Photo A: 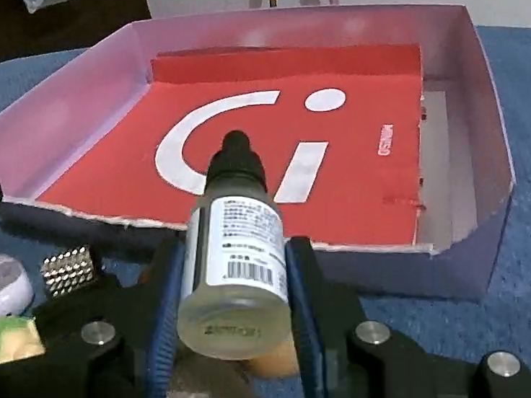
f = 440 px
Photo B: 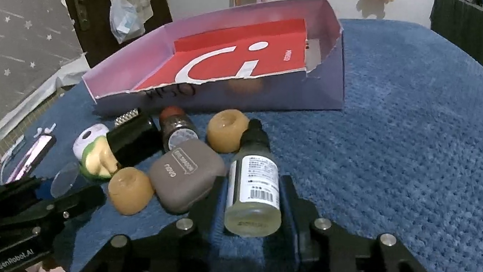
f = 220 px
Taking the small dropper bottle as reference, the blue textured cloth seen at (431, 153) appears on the right side in the photo.
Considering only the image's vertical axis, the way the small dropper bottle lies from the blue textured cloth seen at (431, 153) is down.
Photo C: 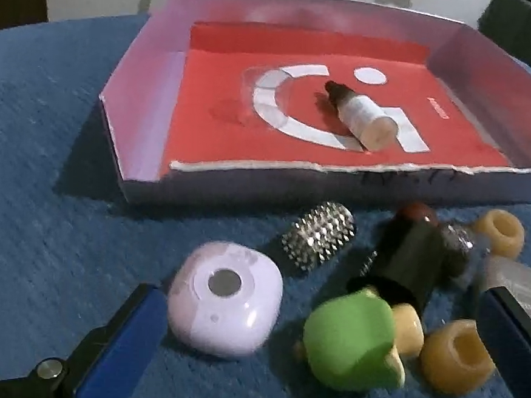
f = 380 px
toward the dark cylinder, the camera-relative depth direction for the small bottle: closer
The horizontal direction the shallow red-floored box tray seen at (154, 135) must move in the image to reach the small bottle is right.
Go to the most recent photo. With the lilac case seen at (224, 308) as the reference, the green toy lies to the right in the picture.
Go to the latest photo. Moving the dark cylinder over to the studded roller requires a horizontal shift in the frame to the left.
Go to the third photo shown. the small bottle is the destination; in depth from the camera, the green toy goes farther
